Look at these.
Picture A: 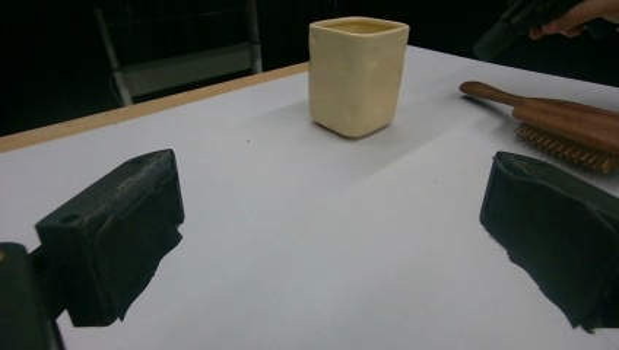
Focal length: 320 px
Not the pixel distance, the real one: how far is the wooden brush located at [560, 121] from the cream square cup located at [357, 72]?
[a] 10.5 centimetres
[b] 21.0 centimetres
[b]
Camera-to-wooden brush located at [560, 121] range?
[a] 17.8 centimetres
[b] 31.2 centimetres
[b]
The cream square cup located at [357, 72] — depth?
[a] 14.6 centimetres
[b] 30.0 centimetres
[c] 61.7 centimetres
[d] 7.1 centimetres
[b]
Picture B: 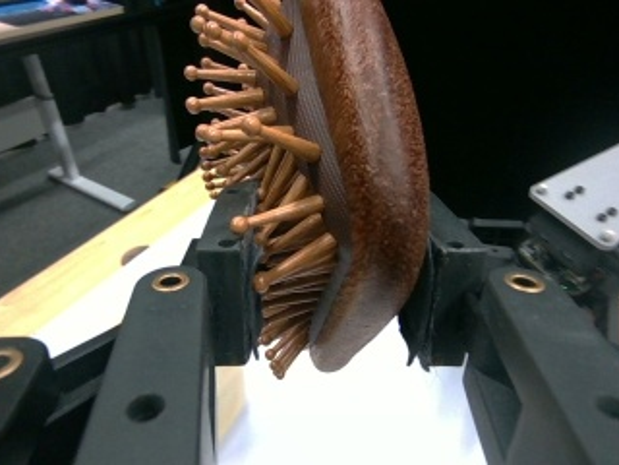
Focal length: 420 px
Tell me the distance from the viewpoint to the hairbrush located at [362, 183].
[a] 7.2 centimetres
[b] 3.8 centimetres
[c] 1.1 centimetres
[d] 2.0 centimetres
[a]
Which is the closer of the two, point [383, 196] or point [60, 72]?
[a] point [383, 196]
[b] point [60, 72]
[a]
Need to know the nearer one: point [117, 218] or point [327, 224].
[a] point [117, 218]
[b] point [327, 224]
[b]
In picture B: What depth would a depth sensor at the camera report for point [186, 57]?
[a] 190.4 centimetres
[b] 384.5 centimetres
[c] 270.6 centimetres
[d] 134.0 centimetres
[d]
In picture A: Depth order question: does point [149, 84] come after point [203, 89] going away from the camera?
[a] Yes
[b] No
[a]
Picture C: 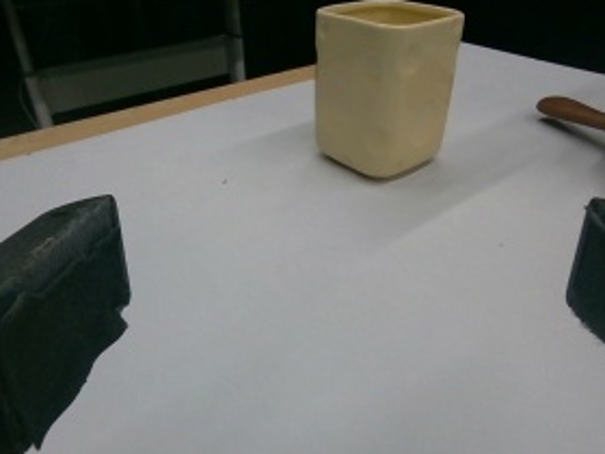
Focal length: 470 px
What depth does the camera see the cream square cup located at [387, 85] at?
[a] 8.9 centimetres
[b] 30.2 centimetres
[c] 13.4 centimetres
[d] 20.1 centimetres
[b]
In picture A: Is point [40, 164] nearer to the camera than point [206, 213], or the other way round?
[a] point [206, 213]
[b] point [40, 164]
[a]
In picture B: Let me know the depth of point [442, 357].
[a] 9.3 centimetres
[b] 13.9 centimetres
[a]
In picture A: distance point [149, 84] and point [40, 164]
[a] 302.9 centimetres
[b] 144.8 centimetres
[b]
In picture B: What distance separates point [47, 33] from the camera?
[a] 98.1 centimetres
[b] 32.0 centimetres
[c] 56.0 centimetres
[a]
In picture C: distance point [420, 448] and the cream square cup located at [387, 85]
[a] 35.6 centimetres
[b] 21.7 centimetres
[b]
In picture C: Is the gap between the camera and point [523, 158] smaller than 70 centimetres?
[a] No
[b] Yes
[b]
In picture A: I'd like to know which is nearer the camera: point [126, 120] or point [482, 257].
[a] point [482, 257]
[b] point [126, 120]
[a]
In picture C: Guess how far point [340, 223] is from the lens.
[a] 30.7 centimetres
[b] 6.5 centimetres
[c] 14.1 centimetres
[a]
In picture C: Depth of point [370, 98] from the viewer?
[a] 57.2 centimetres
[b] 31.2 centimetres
[b]
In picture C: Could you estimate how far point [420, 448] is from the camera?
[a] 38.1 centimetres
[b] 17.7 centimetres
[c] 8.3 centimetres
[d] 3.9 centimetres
[b]
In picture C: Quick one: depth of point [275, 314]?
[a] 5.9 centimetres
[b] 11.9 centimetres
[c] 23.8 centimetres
[c]
